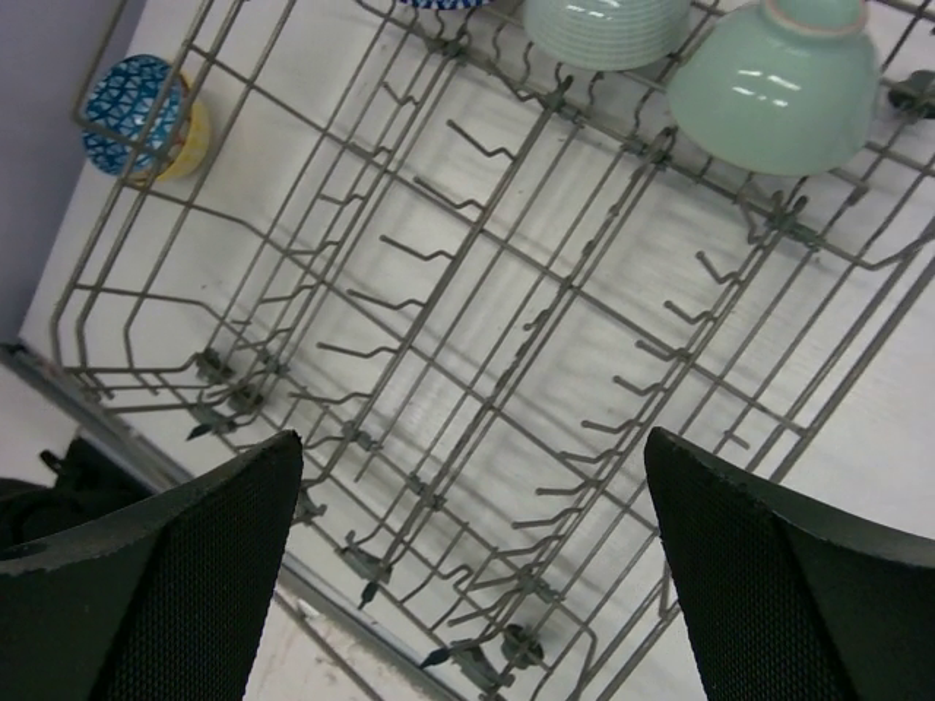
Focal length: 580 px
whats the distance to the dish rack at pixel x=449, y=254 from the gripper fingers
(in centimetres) About 32.1cm
